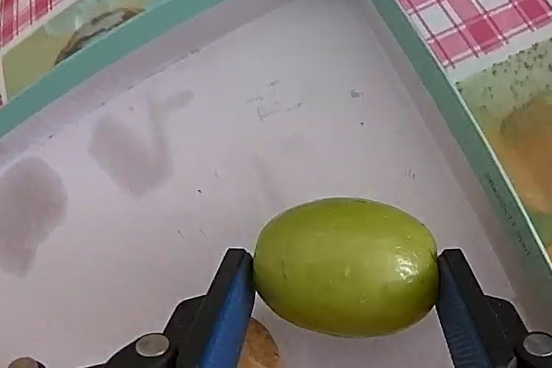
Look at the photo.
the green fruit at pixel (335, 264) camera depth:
10 cm
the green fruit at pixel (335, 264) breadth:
5 cm
